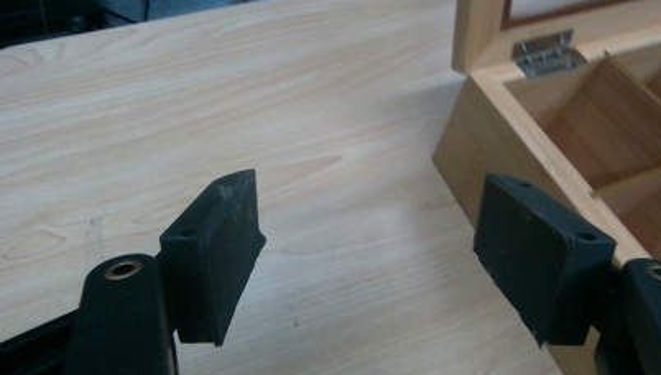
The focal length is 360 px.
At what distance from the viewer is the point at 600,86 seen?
0.629 feet

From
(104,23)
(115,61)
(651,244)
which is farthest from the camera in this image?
(104,23)

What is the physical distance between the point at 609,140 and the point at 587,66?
45 millimetres

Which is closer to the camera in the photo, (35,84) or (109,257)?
(109,257)

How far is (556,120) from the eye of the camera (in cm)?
22.5

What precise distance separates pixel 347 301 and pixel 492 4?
0.16 meters

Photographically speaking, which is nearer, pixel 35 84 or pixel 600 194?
pixel 600 194

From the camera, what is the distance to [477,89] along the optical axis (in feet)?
0.57

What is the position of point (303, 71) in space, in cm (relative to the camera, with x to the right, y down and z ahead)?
(-2.1, -9.2, 28.3)

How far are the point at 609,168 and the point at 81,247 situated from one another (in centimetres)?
30.9

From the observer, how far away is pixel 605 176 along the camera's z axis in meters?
0.21

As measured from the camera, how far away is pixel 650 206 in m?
0.18

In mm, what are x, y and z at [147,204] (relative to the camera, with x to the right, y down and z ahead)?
(-113, 11, 221)

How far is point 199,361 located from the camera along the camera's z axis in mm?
177

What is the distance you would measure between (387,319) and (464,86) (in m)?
0.13

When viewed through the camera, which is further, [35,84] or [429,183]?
[35,84]

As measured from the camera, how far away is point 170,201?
0.728 ft

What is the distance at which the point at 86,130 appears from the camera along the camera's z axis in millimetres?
251

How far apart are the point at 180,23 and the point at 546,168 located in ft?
1.02

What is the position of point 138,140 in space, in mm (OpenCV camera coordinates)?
(-132, -32, 247)

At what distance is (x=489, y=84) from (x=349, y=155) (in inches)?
3.87

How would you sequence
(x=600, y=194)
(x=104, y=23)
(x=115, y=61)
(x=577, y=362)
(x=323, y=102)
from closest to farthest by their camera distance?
(x=600, y=194) → (x=577, y=362) → (x=323, y=102) → (x=115, y=61) → (x=104, y=23)

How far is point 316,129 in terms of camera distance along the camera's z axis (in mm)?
252
